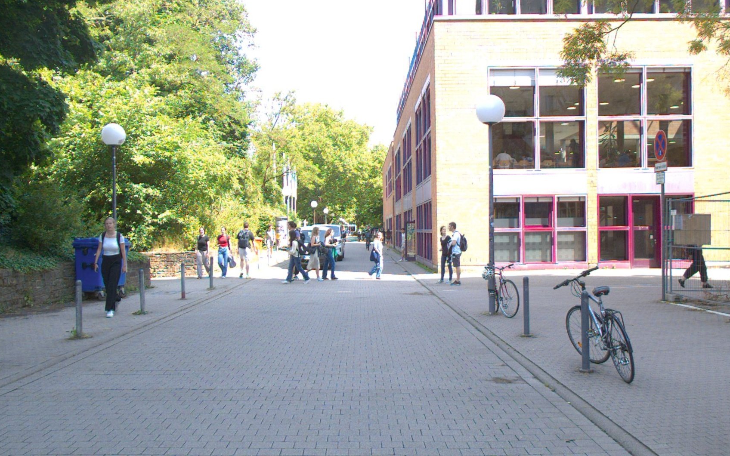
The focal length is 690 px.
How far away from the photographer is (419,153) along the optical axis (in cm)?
3410

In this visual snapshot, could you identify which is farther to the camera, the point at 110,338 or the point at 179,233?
the point at 179,233

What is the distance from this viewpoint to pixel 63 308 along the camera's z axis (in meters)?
14.4

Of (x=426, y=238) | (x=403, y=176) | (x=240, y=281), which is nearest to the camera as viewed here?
(x=240, y=281)

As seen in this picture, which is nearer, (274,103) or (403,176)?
(403,176)

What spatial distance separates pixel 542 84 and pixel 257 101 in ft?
134

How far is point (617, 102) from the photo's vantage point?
3412 centimetres

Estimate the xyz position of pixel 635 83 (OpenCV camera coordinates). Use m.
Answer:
(11.57, -5.91, 29.52)

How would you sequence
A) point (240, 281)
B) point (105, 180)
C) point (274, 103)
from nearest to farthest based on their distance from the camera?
point (240, 281)
point (105, 180)
point (274, 103)

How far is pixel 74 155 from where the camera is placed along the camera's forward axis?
23785 mm

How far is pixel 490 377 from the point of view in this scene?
7.63m

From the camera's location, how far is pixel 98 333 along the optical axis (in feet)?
35.0

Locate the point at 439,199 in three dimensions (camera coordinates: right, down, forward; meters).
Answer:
(2.82, -1.01, 26.21)

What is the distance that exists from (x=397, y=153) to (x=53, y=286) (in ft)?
131

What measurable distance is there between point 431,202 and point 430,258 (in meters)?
2.26

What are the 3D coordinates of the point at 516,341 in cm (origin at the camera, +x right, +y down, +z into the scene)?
(215, 153, 977)

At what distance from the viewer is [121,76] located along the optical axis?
2943 cm

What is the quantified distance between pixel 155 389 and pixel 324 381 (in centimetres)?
170

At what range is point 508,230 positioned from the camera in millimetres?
26243

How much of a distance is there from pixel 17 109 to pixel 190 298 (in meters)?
5.56

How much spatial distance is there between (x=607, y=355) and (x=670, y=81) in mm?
24883

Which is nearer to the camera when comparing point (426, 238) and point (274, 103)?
point (426, 238)

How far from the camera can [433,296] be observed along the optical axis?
17.4 metres
